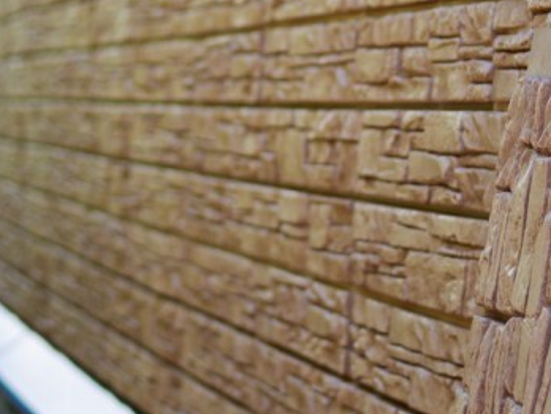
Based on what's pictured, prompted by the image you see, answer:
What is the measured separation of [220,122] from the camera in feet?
9.92

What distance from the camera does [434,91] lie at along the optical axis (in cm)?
205

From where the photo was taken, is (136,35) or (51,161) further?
(51,161)

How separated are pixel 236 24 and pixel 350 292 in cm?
83

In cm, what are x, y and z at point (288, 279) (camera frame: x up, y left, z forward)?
(-15, -3, 263)

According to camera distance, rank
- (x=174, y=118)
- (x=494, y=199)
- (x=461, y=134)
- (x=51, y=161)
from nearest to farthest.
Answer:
(x=494, y=199), (x=461, y=134), (x=174, y=118), (x=51, y=161)

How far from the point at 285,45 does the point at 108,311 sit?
152 centimetres

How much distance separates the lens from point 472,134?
1.93m

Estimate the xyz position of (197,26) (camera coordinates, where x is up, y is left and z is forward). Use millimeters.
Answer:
(448, 195, 3188)

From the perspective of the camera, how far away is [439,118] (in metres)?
2.03

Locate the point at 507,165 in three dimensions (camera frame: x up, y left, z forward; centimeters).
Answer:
(5, -29, 163)

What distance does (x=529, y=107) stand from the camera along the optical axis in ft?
5.21

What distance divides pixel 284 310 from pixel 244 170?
384 mm

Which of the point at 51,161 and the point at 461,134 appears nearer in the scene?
the point at 461,134

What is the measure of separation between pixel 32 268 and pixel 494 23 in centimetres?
330

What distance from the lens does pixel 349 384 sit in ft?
7.69

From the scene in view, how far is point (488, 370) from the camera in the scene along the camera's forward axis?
1619 millimetres

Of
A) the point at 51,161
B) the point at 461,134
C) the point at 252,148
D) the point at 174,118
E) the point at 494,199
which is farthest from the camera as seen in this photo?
the point at 51,161

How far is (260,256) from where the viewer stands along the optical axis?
2.78 metres

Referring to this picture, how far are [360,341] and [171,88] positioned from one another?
4.27 feet

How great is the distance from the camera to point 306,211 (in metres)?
2.55

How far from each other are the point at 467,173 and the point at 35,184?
10.4ft
